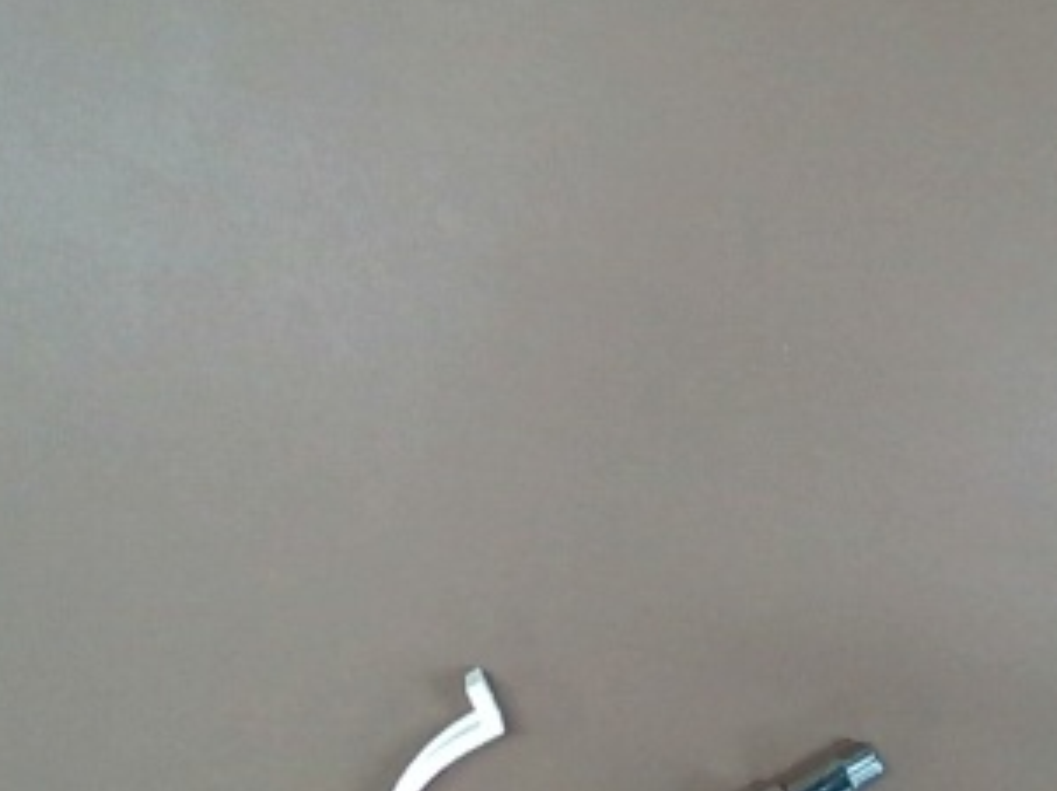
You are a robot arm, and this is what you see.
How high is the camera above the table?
620 mm

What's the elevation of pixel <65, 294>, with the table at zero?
0 mm

